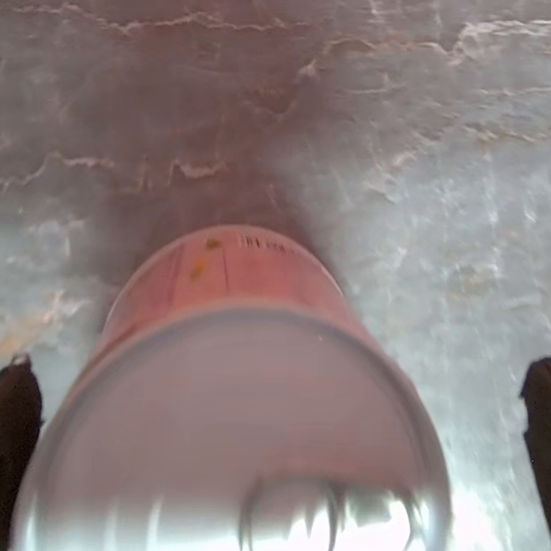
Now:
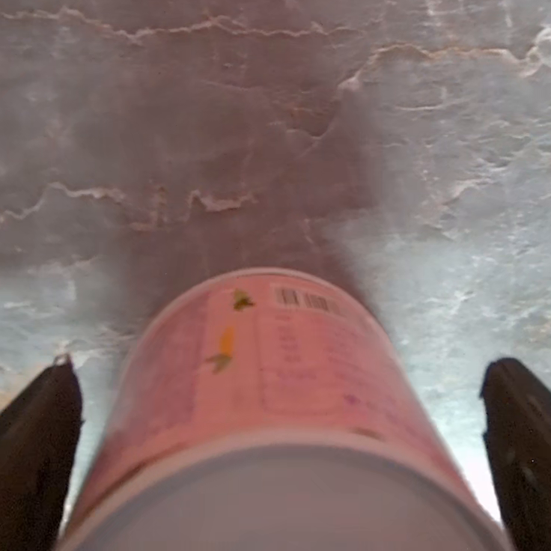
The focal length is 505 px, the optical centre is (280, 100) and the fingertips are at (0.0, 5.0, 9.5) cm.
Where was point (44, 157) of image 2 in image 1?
[45, 130]
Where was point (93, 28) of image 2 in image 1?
[89, 21]
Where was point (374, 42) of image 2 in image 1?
[327, 35]
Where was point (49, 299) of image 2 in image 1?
[46, 254]
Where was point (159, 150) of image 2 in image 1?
[145, 124]
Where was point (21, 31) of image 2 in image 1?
[27, 22]
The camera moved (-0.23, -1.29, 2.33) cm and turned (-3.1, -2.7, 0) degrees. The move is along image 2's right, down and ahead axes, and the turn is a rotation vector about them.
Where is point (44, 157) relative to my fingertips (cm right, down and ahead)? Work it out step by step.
Match in image 1: (45, 130)
Lens distortion: small
With the camera's turn undone = (45, 130) rotated by (3.1, 2.7, 0) degrees = (74, 102)
Disparity in y = 102 − 157 = -55 px
Pixels from centre = 102 − 100 = 2 px
Depth = (focal length × move down − pixels from centre × move ahead) ÷ disparity = (505 × (-1.29) − 2 × 2.33) ÷ (-55) = (-651.45 − 4.66) ÷ (-55) = -656.11 ÷ (-55) = 11.9 cm
Right of the camera = (x − centre x) × depth ÷ focal length = (44 − 280) × 11.9 ÷ 505 = -5.6 cm
Down from the camera = (y − centre y) × depth ÷ focal length = (157 − 100) × 11.9 ÷ 505 = 1.3 cm
Offset = (right, down, depth) − fingertips = (-5.6, 1.3, 11.9) − (0.0, 5.0, 9.5) = (-5.6, -3.7, 2.4) cm
Would closing now pinch that exact spot? no
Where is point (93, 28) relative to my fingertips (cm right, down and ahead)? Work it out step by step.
Match in image 1: (89, 21)
Lens distortion: small
With the camera's turn undone = (89, 21) rotated by (3.1, 2.7, 0) degrees = (114, -6)
Disparity in y = -6 − 28 = -34 px
Pixels from centre = -6 − 100 = -106 px
Depth = (focal length × move down − pixels from centre × move ahead) ÷ disparity = (505 × (-1.29) − (-106) × 2.33) ÷ (-34) = (-651.45 − (-246.98)) ÷ (-34) = -404.47 ÷ (-34) = 11.9 cm
Right of the camera = (x − centre x) × depth ÷ focal length = (93 − 280) × 11.9 ÷ 505 = -4.4 cm
Down from the camera = (y − centre y) × depth ÷ focal length = (28 − 100) × 11.9 ÷ 505 = -1.7 cm
Offset = (right, down, depth) − fingertips = (-4.4, -1.7, 11.9) − (0.0, 5.0, 9.5) = (-4.4, -6.7, 2.4) cm
Would closing now pinch that exact spot? no
